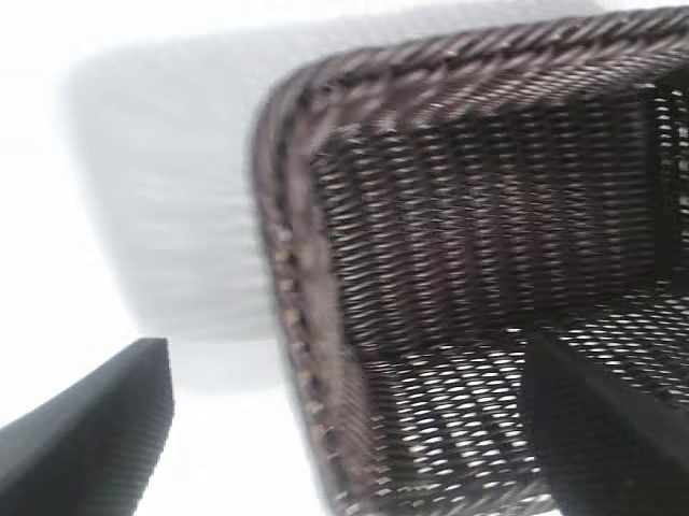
Estimate the camera's range to point (405,328). Reply in plain English. 317 mm.
How far off is point (186,235) from whoever took this picture? Reply in plain English. The depth is 296 mm.
Of the two, point (453,219) and point (630,462), which is closest to the camera? Reply in plain English. Pretty sure it's point (630,462).
distance from camera to point (596,22)? Reply in plain English. Roughly 228 mm.
What's the depth to point (177,464)? Reply in plain English. About 311 mm from the camera.
